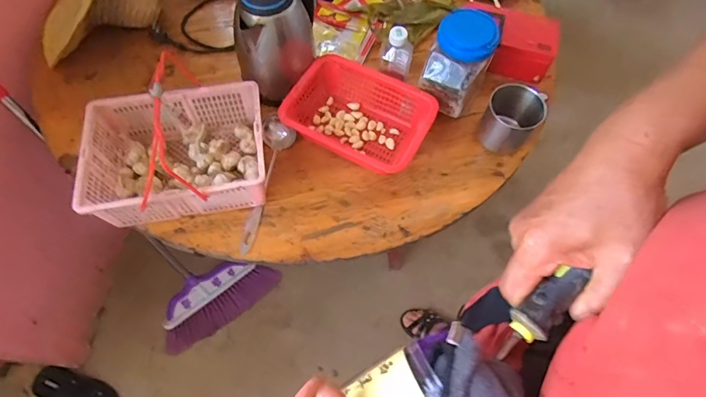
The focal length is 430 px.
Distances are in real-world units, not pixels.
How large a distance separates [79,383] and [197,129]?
888mm

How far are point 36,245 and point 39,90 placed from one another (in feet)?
1.239

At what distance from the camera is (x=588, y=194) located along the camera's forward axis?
0.867 feet

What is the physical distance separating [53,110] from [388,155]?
64.6 cm

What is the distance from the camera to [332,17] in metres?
0.952

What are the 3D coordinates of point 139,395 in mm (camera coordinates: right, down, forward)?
(-603, 557, 1218)

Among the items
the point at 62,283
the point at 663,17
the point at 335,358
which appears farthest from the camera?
the point at 663,17

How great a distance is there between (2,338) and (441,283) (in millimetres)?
1174

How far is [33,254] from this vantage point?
1019 millimetres

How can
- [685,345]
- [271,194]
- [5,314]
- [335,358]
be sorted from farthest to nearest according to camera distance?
1. [335,358]
2. [5,314]
3. [271,194]
4. [685,345]

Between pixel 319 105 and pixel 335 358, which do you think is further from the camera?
pixel 335 358

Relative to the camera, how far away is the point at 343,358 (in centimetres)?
130.9

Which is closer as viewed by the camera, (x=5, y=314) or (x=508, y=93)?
(x=508, y=93)

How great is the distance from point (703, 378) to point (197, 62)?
93.5 cm

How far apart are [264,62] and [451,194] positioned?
415 mm

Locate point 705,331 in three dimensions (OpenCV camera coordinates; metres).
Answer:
(0.156, 0.059, 0.190)

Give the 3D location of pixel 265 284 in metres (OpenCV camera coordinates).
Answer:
(-0.266, 0.262, 1.311)

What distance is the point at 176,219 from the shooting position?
75.8cm

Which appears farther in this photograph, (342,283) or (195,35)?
(342,283)

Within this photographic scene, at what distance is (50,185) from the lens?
1.029 metres

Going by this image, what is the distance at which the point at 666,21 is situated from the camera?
172.1 cm

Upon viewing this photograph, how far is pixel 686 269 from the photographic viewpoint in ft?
0.698

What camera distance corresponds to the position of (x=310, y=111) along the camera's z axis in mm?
858
